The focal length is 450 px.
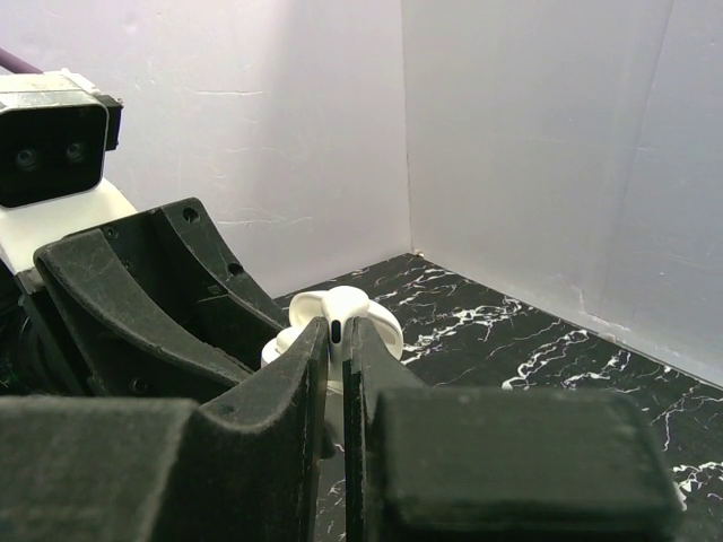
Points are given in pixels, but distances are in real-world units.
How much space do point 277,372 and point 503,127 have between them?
2.134 ft

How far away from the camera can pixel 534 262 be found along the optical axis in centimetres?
67.6

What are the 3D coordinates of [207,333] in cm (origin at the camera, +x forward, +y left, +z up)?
(20.0, 7.0, -2.6)

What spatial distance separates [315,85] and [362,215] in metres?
0.24

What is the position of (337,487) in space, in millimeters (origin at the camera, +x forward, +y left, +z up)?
(399, 23, -191)

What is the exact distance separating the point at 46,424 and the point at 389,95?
0.82 meters

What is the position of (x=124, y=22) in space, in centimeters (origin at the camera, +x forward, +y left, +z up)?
(54.7, 29.6, 31.5)

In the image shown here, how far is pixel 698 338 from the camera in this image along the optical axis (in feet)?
1.67

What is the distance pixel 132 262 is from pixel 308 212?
1.951ft

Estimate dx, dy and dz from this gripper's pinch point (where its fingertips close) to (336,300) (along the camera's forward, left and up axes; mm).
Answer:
(2, 1, 8)

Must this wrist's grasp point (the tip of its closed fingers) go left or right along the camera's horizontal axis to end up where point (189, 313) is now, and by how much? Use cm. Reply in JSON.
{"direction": "left", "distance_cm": 7.0}

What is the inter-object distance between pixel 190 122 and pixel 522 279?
1.803ft

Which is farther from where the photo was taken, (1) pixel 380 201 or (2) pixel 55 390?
(1) pixel 380 201

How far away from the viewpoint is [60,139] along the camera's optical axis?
0.17 meters

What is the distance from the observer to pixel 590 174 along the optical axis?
1.863ft

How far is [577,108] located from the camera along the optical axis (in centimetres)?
55.7

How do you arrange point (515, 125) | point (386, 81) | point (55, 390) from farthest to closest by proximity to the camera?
point (386, 81) → point (515, 125) → point (55, 390)

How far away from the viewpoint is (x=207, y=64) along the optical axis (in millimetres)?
612

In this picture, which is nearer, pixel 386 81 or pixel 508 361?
pixel 508 361

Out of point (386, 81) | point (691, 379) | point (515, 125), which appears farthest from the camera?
point (386, 81)

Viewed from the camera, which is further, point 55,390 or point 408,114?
point 408,114

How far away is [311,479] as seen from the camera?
0.09 m

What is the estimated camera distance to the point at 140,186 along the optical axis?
0.61 meters

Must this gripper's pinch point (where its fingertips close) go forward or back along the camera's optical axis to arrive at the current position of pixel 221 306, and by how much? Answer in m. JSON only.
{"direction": "forward", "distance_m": 0.041}

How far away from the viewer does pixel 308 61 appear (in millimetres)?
687

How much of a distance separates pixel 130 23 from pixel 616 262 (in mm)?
688

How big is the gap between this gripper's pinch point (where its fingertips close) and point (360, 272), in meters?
0.67
